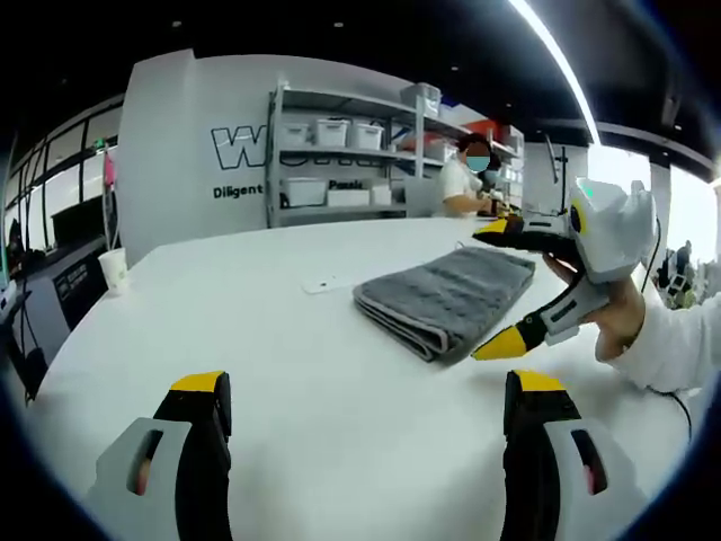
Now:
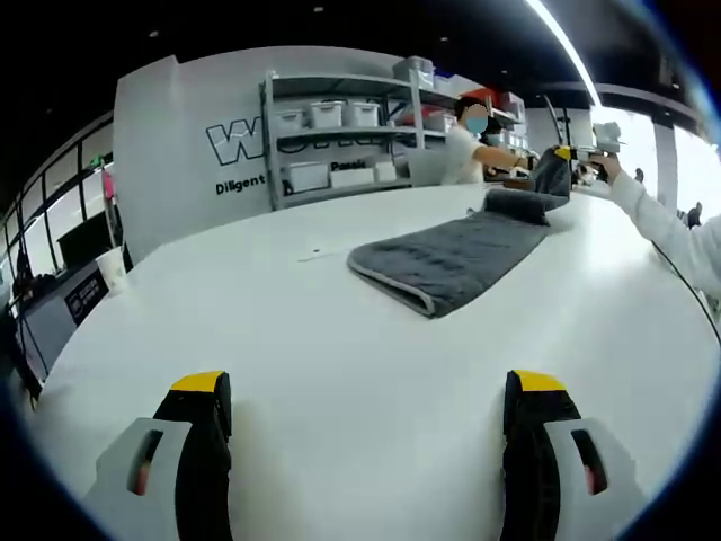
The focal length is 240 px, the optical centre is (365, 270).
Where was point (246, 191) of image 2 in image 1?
[242, 198]
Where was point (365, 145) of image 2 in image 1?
[364, 167]
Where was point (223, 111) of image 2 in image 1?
[231, 114]
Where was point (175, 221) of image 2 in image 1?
[170, 219]
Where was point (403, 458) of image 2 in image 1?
[410, 464]
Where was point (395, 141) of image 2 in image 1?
[394, 165]
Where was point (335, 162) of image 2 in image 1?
[333, 181]
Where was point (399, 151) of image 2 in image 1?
[397, 176]
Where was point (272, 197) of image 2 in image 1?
[267, 208]
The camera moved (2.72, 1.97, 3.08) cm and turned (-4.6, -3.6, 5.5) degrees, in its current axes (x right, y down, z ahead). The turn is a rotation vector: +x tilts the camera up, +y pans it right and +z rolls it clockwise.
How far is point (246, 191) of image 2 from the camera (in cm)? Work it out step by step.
Match in image 1: (242, 198)
Lens distortion: too large to triangulate
Depth ≈ 214.6 cm
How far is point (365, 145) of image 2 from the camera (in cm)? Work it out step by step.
Match in image 1: (364, 167)
Lens distortion: too large to triangulate
Depth ≈ 263.0 cm
